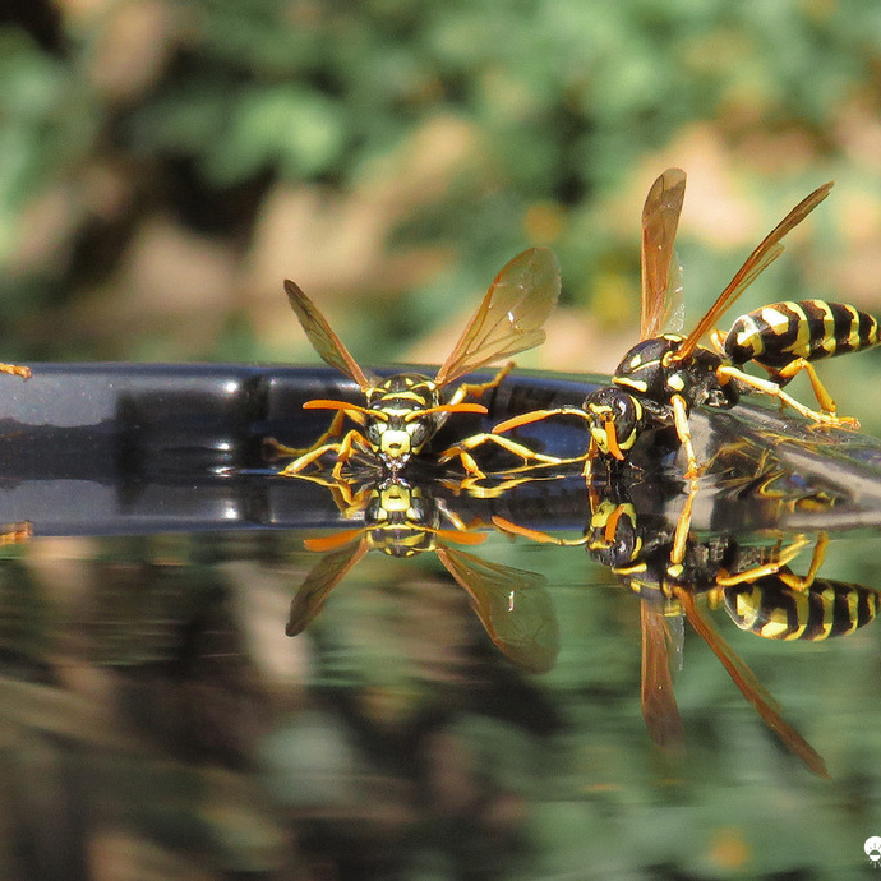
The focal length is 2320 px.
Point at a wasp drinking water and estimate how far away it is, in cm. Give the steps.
Location: (718, 363)
Edges: (496, 429), (853, 307)
Span in pixels = sqrt((853 - 496)^2 + (429 - 307)^2) = 377 px
Physical span: about 2.0 cm
Depth = focal length * physical span / span in pixels = 2320 * 2.0 / 377 = 12.3 cm
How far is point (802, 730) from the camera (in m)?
0.072
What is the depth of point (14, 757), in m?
0.071
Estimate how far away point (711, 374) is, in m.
0.120
